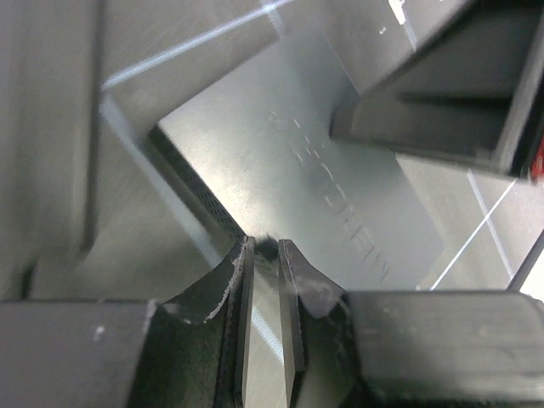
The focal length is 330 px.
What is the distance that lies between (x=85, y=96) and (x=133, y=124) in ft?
0.07

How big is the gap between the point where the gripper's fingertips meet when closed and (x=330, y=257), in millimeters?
37

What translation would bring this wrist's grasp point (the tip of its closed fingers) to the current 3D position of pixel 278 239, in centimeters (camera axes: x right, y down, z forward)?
(0.6, -0.3, 0.3)

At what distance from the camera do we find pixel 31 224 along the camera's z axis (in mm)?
128

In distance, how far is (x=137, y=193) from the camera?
0.484 feet

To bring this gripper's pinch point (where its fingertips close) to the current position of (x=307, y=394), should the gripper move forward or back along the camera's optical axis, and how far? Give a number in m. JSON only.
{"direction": "back", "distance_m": 0.082}

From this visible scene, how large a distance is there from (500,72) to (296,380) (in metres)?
0.12

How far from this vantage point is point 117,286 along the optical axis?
0.468ft

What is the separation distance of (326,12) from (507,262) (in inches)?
10.35

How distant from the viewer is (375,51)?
22.2cm

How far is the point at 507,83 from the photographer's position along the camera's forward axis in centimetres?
11.6

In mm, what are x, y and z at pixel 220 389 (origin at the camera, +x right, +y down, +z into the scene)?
(-11, 38, 68)

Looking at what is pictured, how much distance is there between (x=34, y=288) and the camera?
12.8 centimetres

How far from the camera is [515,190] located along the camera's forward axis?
0.31 m

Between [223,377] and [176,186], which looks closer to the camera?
[223,377]

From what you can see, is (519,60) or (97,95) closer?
(519,60)

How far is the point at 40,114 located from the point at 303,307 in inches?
5.09

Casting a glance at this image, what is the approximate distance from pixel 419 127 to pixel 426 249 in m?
0.09

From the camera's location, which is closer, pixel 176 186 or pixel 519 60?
pixel 519 60

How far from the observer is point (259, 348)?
175 mm

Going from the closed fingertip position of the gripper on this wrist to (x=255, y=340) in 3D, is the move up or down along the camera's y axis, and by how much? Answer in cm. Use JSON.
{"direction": "down", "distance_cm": 5.2}

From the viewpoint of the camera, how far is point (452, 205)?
25.8 cm

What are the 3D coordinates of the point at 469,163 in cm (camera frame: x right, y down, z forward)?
(7.0, -1.5, 11.8)

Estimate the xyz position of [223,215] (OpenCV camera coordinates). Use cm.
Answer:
(-2.2, 0.4, 15.1)

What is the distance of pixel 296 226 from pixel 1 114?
126mm

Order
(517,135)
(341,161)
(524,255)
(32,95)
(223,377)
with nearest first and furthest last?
(223,377) < (517,135) < (32,95) < (341,161) < (524,255)

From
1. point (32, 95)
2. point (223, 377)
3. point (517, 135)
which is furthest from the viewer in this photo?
point (32, 95)
